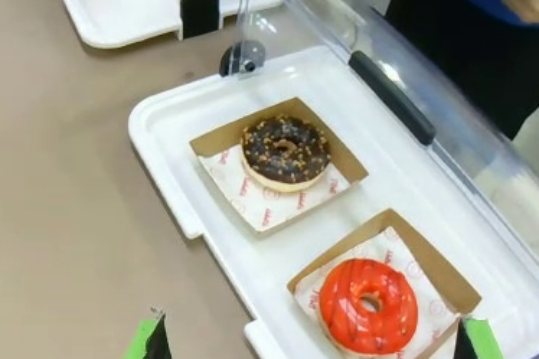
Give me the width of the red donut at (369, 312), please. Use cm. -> 8.9 cm
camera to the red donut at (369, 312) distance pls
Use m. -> 0.439 m
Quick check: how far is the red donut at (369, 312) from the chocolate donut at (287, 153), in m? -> 0.187 m
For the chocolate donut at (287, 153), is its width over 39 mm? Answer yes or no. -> yes
